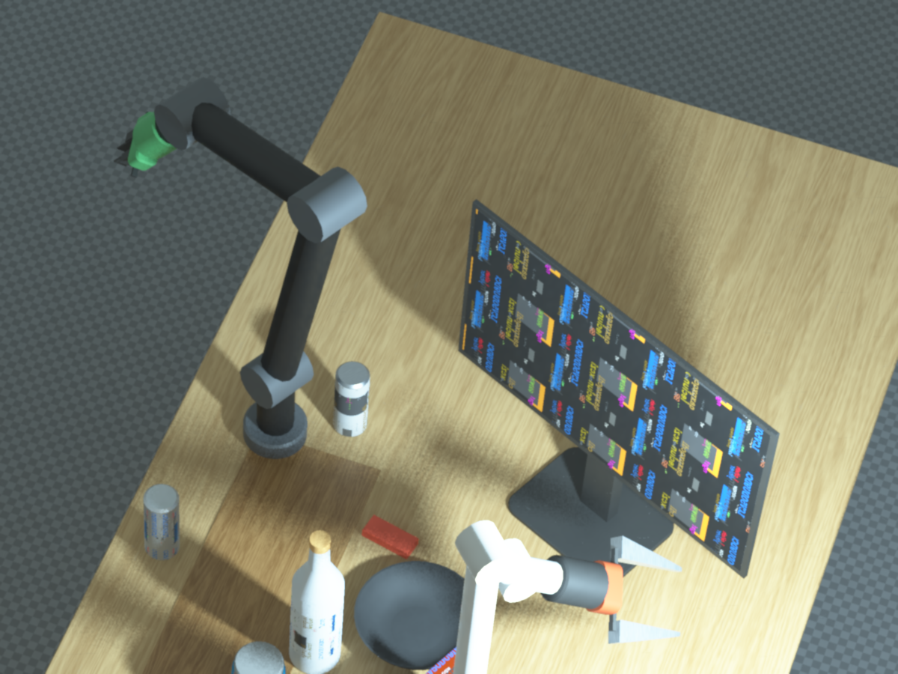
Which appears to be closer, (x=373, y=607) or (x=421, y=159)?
(x=373, y=607)

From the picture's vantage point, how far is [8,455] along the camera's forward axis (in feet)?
21.061

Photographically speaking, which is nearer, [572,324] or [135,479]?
[572,324]

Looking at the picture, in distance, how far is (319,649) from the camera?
501.9 centimetres

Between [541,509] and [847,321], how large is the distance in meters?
0.639

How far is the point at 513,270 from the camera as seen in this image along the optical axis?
16.429 feet

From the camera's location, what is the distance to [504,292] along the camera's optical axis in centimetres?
506.2

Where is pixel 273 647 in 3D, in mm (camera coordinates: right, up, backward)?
(-253, -447, -4941)

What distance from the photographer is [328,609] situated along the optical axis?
4.938 metres

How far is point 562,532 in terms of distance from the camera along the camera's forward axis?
17.197 feet

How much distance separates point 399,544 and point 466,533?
2.433 ft

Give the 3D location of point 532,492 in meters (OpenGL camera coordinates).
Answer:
(0.129, -0.239, -5.284)

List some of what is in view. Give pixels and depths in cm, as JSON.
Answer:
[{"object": "can", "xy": [162, 521], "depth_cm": 509.4}, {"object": "monitor", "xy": [611, 410], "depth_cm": 503.7}]

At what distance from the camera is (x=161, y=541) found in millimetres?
5137

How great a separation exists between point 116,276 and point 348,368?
153.1 centimetres

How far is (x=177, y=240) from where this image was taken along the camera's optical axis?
265.95 inches

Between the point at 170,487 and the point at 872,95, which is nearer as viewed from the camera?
the point at 170,487

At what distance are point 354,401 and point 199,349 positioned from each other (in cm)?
137.7
